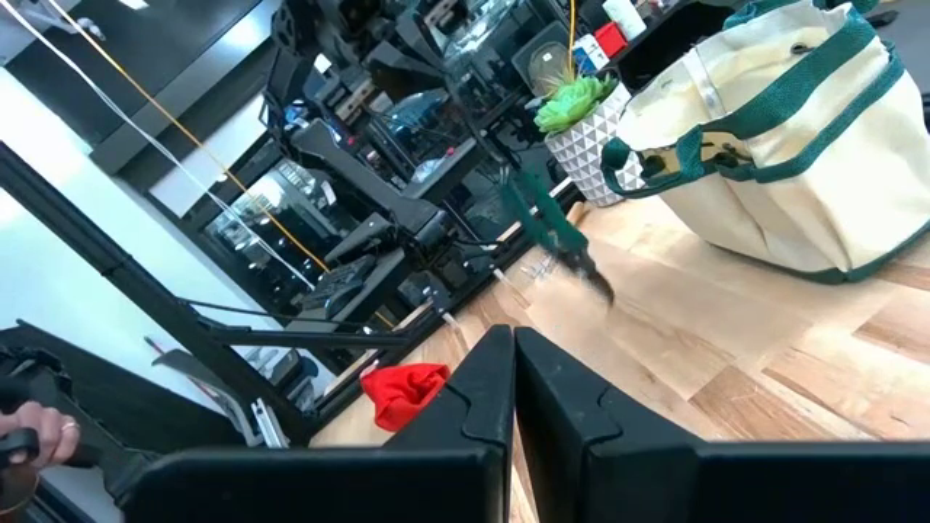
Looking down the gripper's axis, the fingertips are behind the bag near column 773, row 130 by 17.5 centimetres.
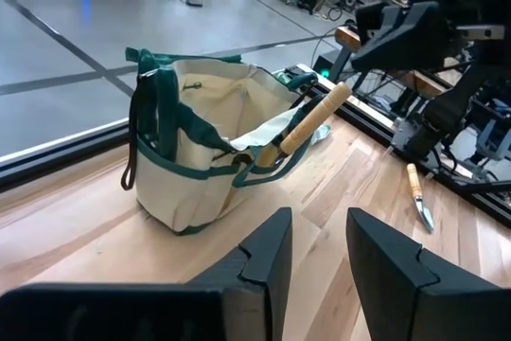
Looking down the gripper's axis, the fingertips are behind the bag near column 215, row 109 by 32.5 centimetres.
